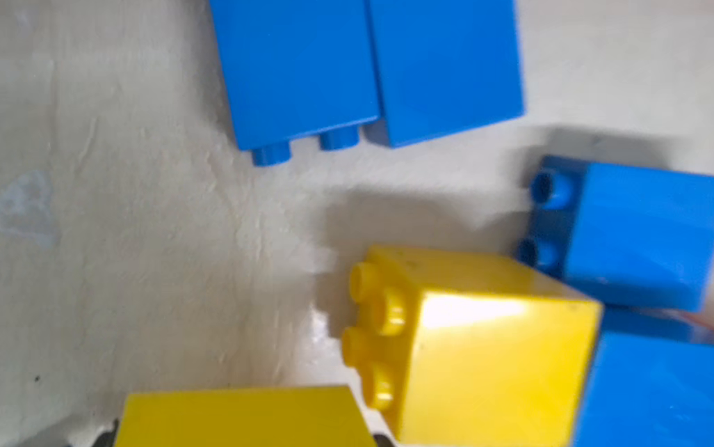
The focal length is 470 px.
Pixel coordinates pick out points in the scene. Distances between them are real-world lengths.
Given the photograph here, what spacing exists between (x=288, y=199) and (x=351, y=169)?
0.057 ft

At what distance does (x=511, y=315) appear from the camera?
0.345ft

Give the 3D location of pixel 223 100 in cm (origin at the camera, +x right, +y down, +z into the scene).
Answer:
(-3.3, -2.8, 10.8)

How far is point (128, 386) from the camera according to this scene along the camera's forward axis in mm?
114

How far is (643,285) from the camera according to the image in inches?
5.26

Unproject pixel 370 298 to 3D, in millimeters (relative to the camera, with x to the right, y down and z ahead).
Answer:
(2, 16, 115)

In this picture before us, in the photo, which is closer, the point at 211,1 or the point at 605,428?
the point at 211,1

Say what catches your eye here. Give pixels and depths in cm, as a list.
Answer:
- yellow brick [240,421]: 8.9 cm

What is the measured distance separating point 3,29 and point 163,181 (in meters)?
0.05

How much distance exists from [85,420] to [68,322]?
0.03 m

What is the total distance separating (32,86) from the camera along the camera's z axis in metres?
0.09

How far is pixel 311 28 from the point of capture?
0.10 meters

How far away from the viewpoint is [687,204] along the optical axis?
13.2 centimetres

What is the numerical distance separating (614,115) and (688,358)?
0.06 metres

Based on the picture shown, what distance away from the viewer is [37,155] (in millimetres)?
96

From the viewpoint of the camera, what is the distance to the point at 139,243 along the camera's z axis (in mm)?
108

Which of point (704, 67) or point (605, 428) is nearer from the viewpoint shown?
point (605, 428)

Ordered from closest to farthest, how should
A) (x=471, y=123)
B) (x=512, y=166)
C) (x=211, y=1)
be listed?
1. (x=211, y=1)
2. (x=471, y=123)
3. (x=512, y=166)
